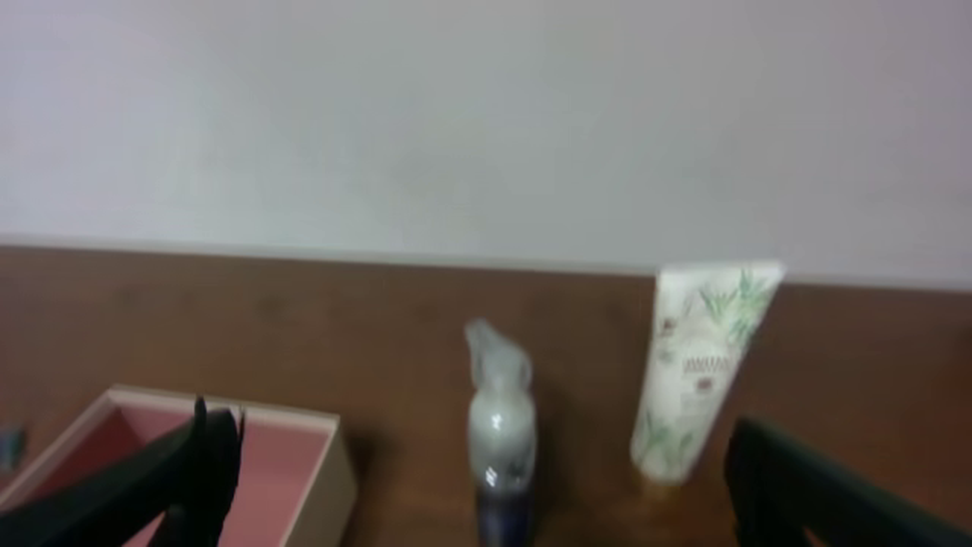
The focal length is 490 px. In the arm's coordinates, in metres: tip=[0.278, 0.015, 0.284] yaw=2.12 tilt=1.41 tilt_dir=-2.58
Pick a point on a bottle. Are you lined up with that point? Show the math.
Bottle: at (498, 433)
Spot straight below the gripper: below the picture
Offset right in the picture: about 0.000 m
Offset up in the picture: about 0.132 m
Picture right, in the arm's axes = (cos(yaw), sin(yaw)) = (cos(2.12), sin(2.12)) = (-0.522, 0.853)
Picture up, in the arm's axes = (-sin(yaw), cos(yaw)) = (-0.853, -0.522)
Move = offset right * picture right + offset up * picture up = 0.000 * (-0.522, 0.853) + 0.132 * (-0.853, -0.522) = (-0.113, -0.069) m
New position = tip + move = (0.278, 0.015) + (-0.113, -0.069) = (0.165, -0.054) m
Length of the move = sqrt((-0.113)^2 + (-0.069)^2) = 0.132 m
Lined up (within 0.02 m)? 0.132 >= 0.02, so no
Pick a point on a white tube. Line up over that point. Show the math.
White tube: at (702, 365)
Spot straight below the gripper: below the picture
Offset right in the picture: about 0.133 m
Offset up in the picture: about 0.172 m
Picture right, in the arm's axes = (cos(yaw), sin(yaw)) = (cos(2.12), sin(2.12)) = (-0.522, 0.853)
Picture up, in the arm's axes = (-sin(yaw), cos(yaw)) = (-0.853, -0.522)
Move = offset right * picture right + offset up * picture up = 0.133 * (-0.522, 0.853) + 0.172 * (-0.853, -0.522) = (-0.216, 0.024) m
New position = tip + move = (0.278, 0.015) + (-0.216, 0.024) = (0.062, 0.039) m
Length of the move = sqrt((-0.216)^2 + 0.024^2) = 0.217 m
Lined up before moving (within 0.02 m)? 0.217 >= 0.02, so no
